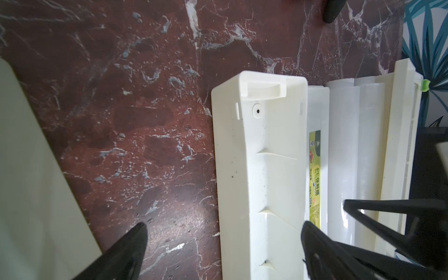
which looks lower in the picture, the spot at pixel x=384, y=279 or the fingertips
The spot at pixel x=384, y=279 is lower in the picture.
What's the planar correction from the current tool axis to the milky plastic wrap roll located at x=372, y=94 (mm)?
It's 265 mm right and 29 mm up.
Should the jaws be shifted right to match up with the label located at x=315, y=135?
yep
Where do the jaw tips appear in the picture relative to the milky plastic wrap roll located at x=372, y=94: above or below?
The jaw tips appear below the milky plastic wrap roll located at x=372, y=94 in the picture.
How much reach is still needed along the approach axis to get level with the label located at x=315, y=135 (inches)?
Around 6.0 in forward.
